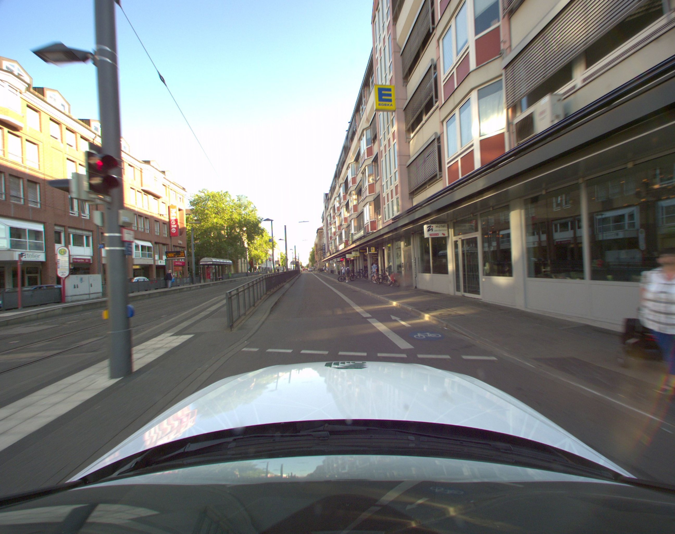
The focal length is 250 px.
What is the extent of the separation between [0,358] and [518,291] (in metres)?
12.1

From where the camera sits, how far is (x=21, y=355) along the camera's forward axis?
5.31m

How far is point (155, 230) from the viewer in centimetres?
3798

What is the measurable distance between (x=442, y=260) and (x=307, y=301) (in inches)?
295

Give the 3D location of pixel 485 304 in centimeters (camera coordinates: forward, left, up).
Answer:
(782, -445, -120)

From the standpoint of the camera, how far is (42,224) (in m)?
21.4

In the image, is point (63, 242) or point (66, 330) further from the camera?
point (63, 242)

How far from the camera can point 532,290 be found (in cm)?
663

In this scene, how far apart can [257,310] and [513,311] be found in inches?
307

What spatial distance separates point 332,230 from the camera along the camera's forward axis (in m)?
49.1

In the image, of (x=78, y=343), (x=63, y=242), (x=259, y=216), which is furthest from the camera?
(x=259, y=216)

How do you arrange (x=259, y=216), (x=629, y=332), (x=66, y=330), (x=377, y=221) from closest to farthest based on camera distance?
(x=629, y=332), (x=66, y=330), (x=377, y=221), (x=259, y=216)

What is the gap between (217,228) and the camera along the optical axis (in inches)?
2094

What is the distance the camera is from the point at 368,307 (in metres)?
9.45

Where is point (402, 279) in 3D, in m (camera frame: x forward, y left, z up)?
(15.45, -3.67, -0.85)

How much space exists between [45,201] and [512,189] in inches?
1319

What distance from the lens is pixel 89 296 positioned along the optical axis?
14.4 meters

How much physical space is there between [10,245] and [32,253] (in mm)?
1340

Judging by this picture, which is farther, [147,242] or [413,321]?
[147,242]

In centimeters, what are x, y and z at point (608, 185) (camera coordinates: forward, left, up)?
(773, -814, 240)

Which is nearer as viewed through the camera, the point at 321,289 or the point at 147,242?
the point at 321,289

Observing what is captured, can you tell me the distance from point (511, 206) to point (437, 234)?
322 cm

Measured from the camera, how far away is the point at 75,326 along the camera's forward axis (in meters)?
8.39
